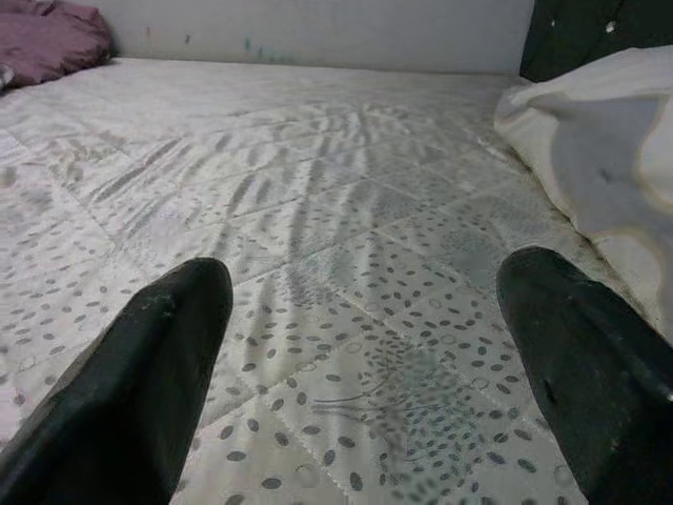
depth of the point at <595, 444>
Give it in cm. Return JSON.
Answer:
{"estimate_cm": 6.8}
depth of the point at <368, 478>
Give it in cm. Return JSON.
Answer:
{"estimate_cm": 20.6}
Determine whether the point at <360, 431> or the point at <31, 166> is closer to the camera. Return JSON.
Answer:
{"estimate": "point at <360, 431>"}
How far off is the point at <273, 198> from whoever took this picture in cm? Return JSON.
Answer:
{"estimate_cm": 48.1}
